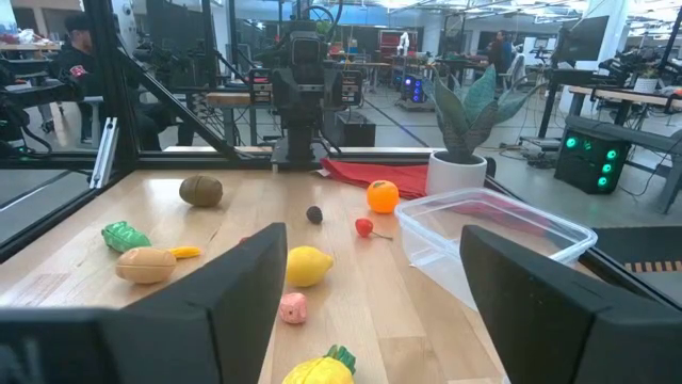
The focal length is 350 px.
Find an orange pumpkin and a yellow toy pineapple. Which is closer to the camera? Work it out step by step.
Orange pumpkin: at (382, 191), depth ~ 55.1 cm
Yellow toy pineapple: at (330, 369), depth ~ 23.8 cm
Compare the depths: 23.8 < 55.1
Closer: yellow toy pineapple
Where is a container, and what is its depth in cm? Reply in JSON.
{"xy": [434, 217], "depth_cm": 45.6}
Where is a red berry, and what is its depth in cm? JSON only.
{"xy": [363, 223], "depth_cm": 48.8}
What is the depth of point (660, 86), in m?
2.80
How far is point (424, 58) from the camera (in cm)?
423.7
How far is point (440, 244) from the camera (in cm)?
35.5
